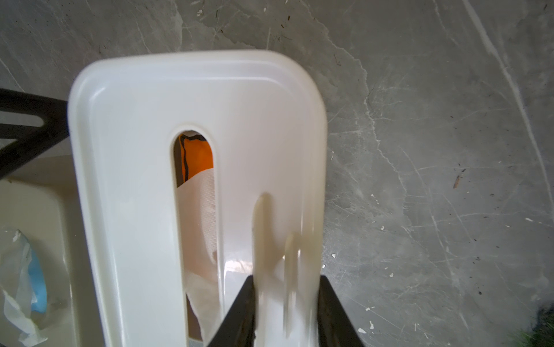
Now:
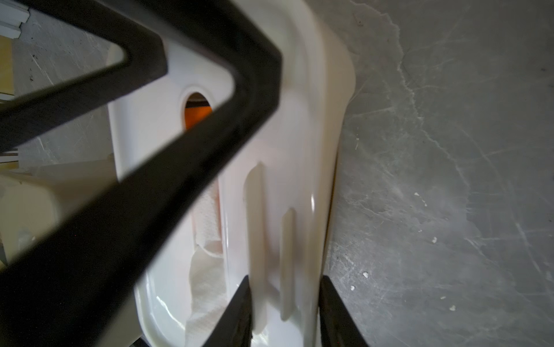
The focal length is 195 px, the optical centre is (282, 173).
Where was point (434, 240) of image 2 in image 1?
[382, 228]
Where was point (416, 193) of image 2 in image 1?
[372, 195]
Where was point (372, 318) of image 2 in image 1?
[337, 288]
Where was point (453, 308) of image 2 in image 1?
[391, 275]
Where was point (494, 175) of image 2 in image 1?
[421, 184]
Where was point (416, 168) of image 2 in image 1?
[373, 176]
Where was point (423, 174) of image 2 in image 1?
[377, 181]
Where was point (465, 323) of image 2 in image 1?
[398, 284]
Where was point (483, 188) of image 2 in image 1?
[414, 192]
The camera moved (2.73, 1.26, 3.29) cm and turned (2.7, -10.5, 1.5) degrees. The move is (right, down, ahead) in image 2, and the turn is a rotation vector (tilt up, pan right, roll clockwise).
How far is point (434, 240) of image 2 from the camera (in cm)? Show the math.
Same point in image 1: (382, 228)
Lens distortion: small
Without the rotation = (382, 228) rotated by (-2.7, 10.5, -1.5) degrees = (436, 242)
Shift in x = 436 - 434 = 2 px, too small to triangulate
Depth by eye ≈ 14.7 cm
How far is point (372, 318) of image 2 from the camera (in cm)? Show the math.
Same point in image 1: (337, 288)
Lens distortion: small, but non-square pixels can throw off triangulation
Depth by eye ≈ 17.1 cm
